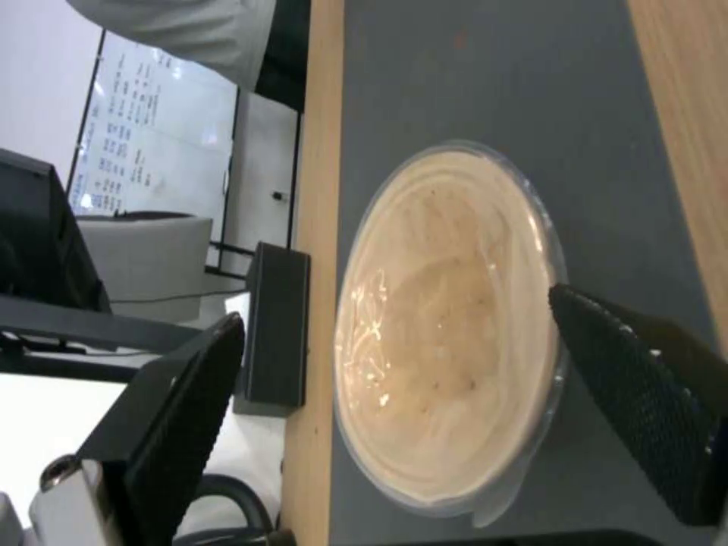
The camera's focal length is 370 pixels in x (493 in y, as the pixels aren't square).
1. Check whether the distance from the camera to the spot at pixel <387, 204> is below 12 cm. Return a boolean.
false
